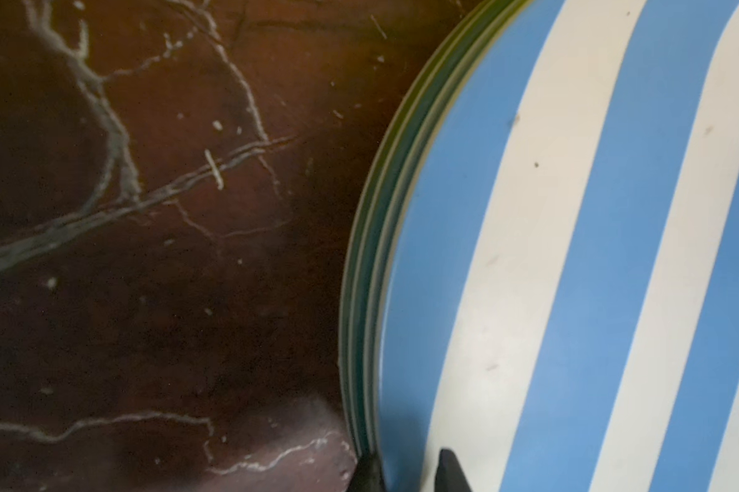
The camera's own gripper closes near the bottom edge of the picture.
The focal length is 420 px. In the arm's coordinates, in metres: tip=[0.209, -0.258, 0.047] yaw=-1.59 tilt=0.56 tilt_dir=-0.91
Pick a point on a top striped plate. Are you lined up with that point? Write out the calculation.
Top striped plate: at (614, 313)
Spot straight below the gripper: (403, 472)
Gap right in the image ≈ 0.068 m
Gap up in the image ≈ 0.024 m
Image right, in the arm's axes = (cos(yaw), sin(yaw)) = (cos(-1.59), sin(-1.59)) = (-0.019, -1.000)
Image up, in the arm's axes = (-sin(yaw), cos(yaw)) = (1.000, -0.019)
Move = gap right · image right + gap up · image up = 0.068 · (-0.019, -1.000) + 0.024 · (1.000, -0.019) = (0.023, -0.068) m
Target = tip + move = (0.209, -0.258) + (0.023, -0.068) = (0.232, -0.326) m
Length of the move = √(0.023² + (-0.068)²) = 0.072 m
Lined up (within 0.02 m)? 0.072 ≥ 0.02, so no
